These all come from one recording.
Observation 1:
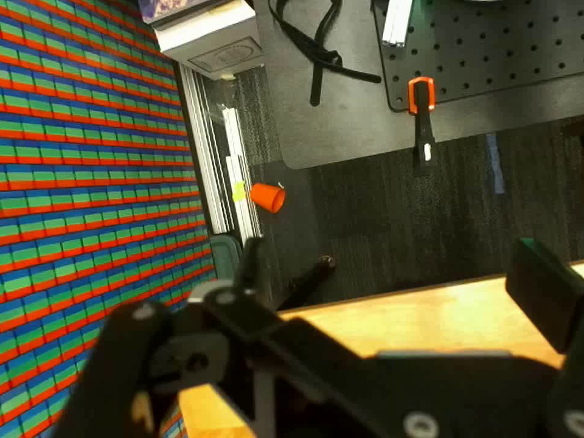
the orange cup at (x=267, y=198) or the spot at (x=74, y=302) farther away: The orange cup at (x=267, y=198).
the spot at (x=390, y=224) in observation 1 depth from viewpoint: 4.5 feet.
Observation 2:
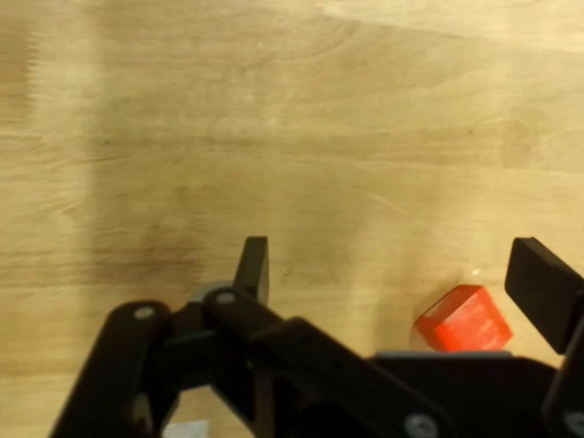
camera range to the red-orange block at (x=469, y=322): 0.9 feet.
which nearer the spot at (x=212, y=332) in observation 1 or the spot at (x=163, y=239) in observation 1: The spot at (x=212, y=332) in observation 1.
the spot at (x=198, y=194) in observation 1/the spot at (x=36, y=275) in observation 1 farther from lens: The spot at (x=198, y=194) in observation 1.
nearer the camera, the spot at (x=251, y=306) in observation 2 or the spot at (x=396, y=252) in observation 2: The spot at (x=251, y=306) in observation 2.
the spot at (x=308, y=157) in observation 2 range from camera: 0.8 feet.
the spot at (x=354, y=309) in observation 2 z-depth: 0.9 feet.
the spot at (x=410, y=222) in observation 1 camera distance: 4.4 feet.
